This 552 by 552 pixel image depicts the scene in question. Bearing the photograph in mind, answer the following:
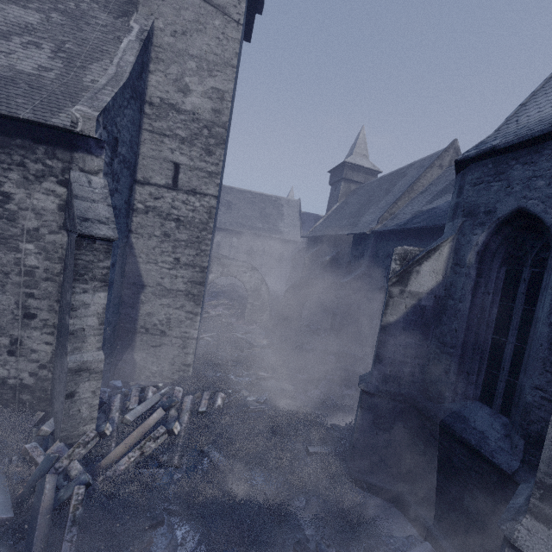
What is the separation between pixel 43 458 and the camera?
4.99m

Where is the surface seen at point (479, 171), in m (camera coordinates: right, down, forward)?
(3.96, -2.03, 5.36)

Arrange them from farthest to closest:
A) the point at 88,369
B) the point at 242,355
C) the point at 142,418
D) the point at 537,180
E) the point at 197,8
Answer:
the point at 242,355, the point at 197,8, the point at 142,418, the point at 88,369, the point at 537,180

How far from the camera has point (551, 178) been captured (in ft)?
13.9

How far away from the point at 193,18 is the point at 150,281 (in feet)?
27.0

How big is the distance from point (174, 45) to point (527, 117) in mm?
9337

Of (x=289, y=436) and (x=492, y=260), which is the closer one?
(x=492, y=260)

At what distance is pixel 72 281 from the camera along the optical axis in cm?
536

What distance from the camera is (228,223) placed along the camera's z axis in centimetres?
3594

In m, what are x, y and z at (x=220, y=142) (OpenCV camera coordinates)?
(-1.81, -4.33, 8.98)

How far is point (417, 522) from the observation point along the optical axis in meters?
5.53

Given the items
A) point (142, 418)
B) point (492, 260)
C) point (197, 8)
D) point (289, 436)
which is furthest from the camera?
point (197, 8)

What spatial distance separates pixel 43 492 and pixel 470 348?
25.8 feet

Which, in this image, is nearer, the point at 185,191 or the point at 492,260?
the point at 492,260

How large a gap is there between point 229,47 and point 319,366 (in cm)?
1226

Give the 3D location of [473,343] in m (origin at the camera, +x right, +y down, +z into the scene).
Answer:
(3.83, 1.31, 5.34)

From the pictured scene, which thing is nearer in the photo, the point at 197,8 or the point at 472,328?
the point at 472,328

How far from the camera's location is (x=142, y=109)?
8344 mm

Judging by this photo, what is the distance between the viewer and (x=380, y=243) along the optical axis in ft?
53.3

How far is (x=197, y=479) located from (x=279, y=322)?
1243cm

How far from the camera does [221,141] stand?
8.98m

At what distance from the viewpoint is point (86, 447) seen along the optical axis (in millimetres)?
5613

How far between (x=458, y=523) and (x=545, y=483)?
280 cm
